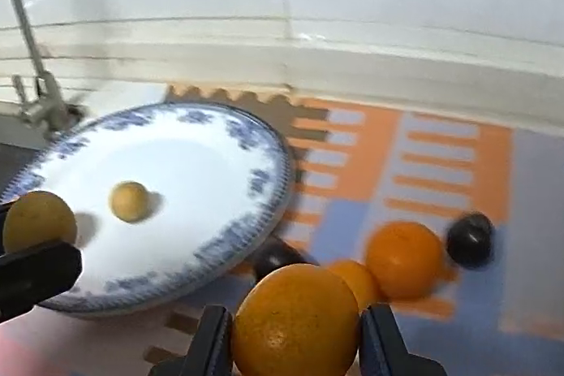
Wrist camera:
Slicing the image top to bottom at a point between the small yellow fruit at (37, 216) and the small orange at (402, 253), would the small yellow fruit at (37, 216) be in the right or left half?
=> left
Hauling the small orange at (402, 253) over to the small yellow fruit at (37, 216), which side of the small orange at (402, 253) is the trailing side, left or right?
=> right
